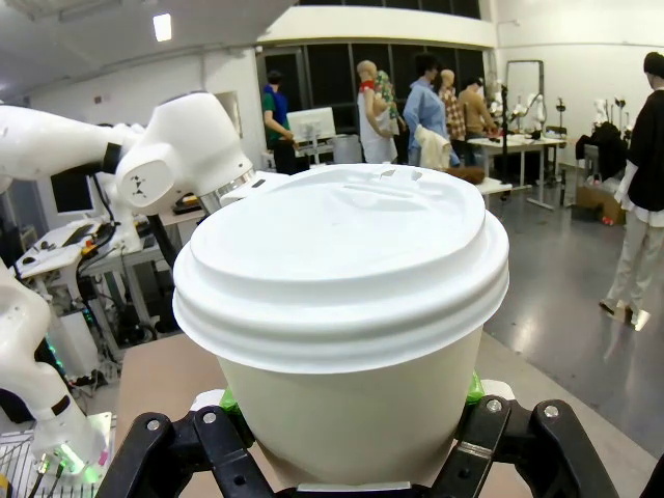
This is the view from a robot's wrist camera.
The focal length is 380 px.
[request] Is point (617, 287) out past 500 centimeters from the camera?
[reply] no
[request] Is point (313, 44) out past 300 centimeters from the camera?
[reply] yes
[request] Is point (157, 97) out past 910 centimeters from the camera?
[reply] no
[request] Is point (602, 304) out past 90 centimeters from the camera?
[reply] yes
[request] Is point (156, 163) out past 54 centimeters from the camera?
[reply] no
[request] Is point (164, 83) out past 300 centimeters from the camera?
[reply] yes
